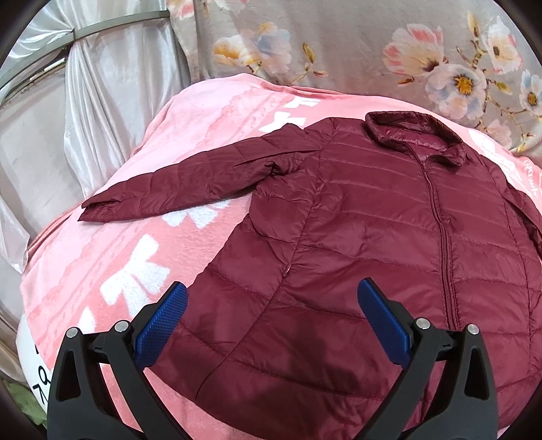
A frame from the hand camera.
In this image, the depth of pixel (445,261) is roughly 0.17 m.
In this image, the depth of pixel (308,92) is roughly 0.57 m.
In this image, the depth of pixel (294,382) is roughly 0.12 m.
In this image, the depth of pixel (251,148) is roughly 0.36 m.
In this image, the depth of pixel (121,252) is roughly 0.25 m.
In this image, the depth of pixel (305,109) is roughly 0.51 m.
